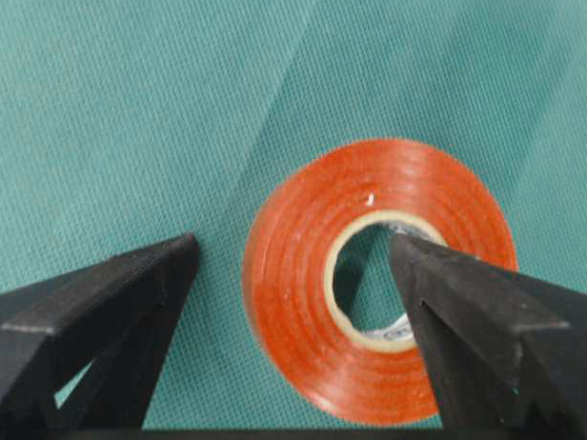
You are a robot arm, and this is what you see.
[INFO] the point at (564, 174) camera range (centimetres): 19
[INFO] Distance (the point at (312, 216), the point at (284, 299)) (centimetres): 2
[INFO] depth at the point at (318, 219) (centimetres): 15
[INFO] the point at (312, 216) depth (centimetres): 15
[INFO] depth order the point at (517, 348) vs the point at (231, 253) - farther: point at (231, 253)
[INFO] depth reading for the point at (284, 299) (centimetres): 15
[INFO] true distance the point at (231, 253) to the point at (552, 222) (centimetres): 10
